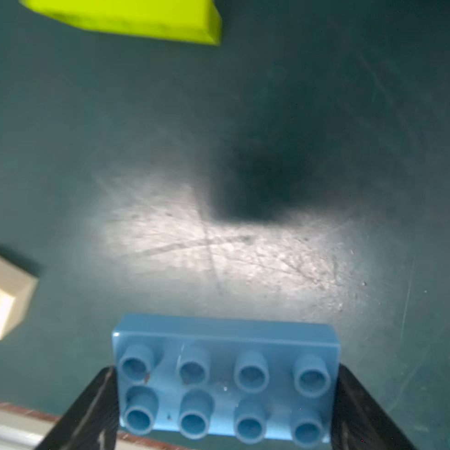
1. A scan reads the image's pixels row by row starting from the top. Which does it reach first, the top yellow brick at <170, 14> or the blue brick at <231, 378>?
The top yellow brick.
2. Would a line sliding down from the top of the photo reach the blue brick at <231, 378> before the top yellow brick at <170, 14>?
No.
